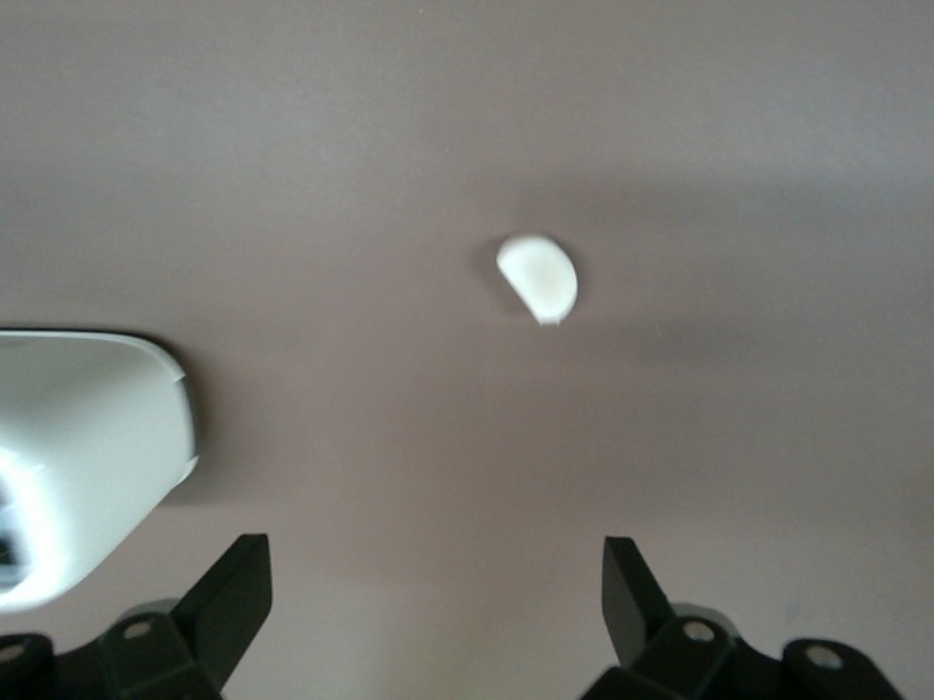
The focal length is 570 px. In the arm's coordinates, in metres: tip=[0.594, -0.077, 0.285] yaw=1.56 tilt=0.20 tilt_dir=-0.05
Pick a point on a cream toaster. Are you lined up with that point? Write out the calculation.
Cream toaster: pixel (80, 438)
Going straight down, the gripper lands at: (460, 331)
Error right in the picture ~ -0.223 m
Error up in the picture ~ -0.029 m
Picture right, in the arm's axes = (cos(yaw), sin(yaw)) = (cos(1.56), sin(1.56)) = (0.011, 1.000)
Picture up, in the arm's axes = (-sin(yaw), cos(yaw)) = (-1.000, 0.011)
Move = error right * picture right + error up * picture up = -0.223 * (0.011, 1.000) + (-0.029) * (-1.000, 0.011) = (0.027, -0.223) m
New position = tip + move = (0.594, -0.077) + (0.027, -0.223) = (0.621, -0.300) m
Length of the move = sqrt(0.027**2 + (-0.223)**2) = 0.225 m
Lined up (within 0.02 m)? 0.225 >= 0.02, so no
